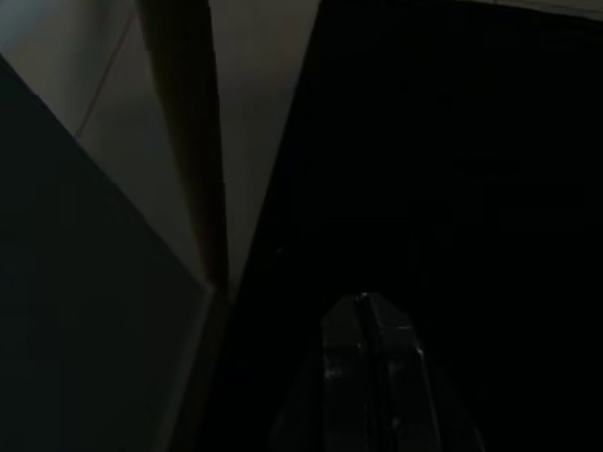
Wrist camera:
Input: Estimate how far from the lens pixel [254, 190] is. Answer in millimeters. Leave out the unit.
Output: 823
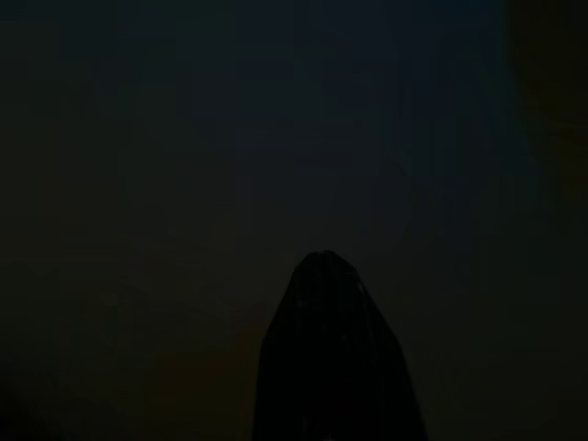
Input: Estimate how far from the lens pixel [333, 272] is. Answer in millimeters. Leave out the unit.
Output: 88
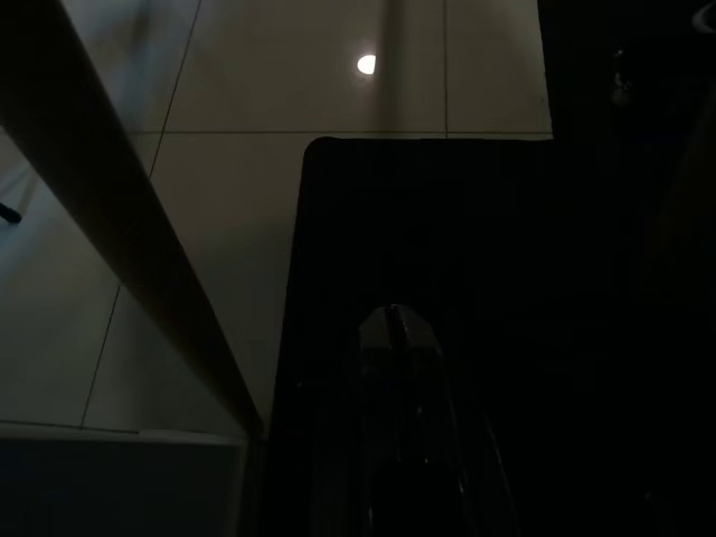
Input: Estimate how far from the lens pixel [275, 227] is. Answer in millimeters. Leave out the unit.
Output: 851
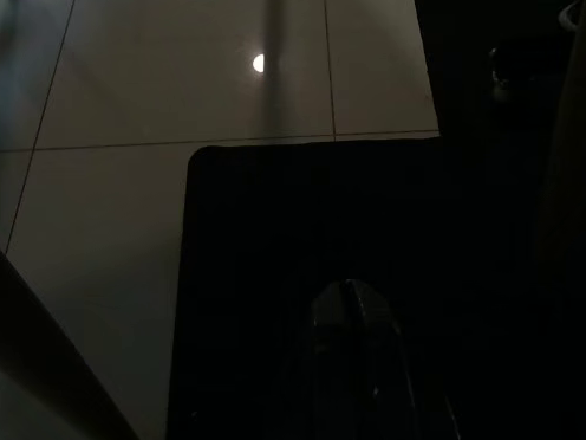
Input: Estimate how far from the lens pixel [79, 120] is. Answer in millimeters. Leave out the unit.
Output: 1008
